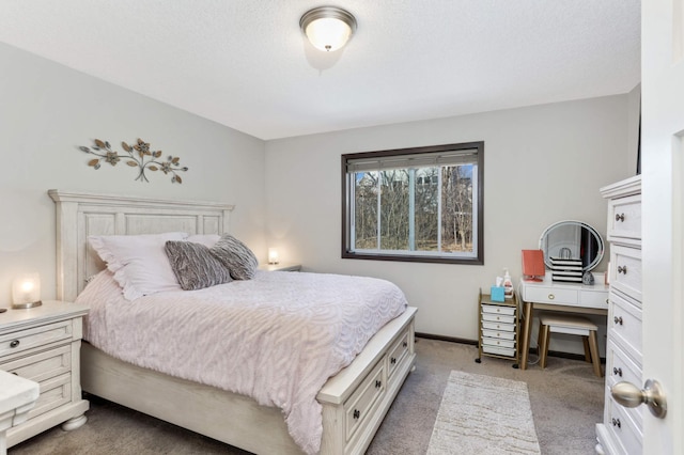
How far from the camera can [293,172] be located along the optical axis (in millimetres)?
4359

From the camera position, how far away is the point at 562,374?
2789 mm

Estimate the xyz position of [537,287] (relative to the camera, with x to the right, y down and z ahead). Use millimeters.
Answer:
(1654, 512, 2852)

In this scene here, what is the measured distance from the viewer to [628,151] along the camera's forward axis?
9.62 ft

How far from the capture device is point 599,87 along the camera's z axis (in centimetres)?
279

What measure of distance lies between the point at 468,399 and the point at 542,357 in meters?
0.97

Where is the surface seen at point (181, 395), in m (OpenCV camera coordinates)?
(-0.93, 0.97, 1.94)

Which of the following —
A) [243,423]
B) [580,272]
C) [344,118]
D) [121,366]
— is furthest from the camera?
[344,118]

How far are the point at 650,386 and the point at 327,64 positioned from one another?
2.40 metres

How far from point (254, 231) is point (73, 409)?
257 cm

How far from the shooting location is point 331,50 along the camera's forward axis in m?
2.17

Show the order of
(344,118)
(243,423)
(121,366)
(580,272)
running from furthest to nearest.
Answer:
(344,118) > (580,272) > (121,366) > (243,423)

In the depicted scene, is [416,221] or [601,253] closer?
[601,253]

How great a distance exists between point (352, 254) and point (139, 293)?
2332mm

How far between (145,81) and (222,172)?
4.26ft

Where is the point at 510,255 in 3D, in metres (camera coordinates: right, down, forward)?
(1.66, 0.28, 3.32)

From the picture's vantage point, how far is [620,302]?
1671mm

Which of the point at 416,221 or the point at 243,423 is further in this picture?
the point at 416,221

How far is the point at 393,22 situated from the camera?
1909 mm

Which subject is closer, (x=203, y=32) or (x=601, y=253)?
(x=203, y=32)

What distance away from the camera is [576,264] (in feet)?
9.70

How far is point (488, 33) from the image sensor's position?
2016 millimetres

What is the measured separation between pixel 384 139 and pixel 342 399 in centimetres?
298
